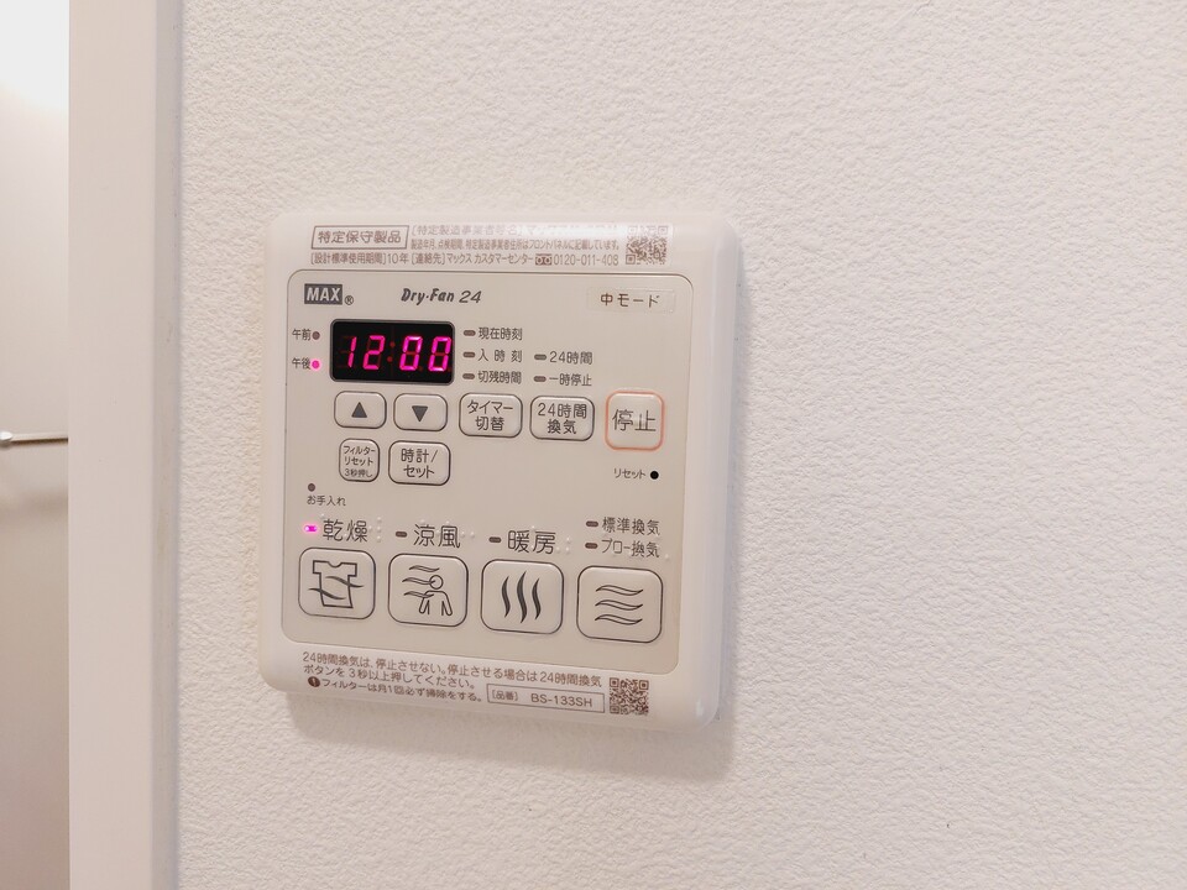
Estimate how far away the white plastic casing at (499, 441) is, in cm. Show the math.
Edges: (496, 216), (496, 710)
Actual span ~ 12.1 cm
Apparent span = 710 - 216 = 494 px
Focal length ~ 820 px
Distance = focal length * actual span / apparent span = 820 * 12.1 / 494 = 20.1 cm
